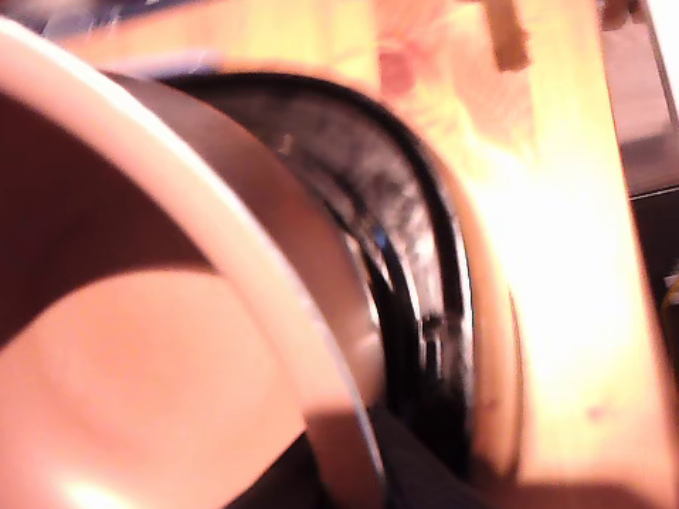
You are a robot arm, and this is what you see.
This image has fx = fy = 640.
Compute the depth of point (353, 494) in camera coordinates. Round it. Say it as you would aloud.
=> nine centimetres
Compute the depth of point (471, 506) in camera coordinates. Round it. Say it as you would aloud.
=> nine centimetres
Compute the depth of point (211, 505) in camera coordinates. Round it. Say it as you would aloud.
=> seventeen centimetres
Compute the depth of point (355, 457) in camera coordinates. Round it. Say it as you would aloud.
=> nine centimetres
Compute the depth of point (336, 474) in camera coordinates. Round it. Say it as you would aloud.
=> nine centimetres
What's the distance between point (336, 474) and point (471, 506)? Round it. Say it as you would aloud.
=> two centimetres
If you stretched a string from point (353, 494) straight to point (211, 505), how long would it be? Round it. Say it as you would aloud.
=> nine centimetres
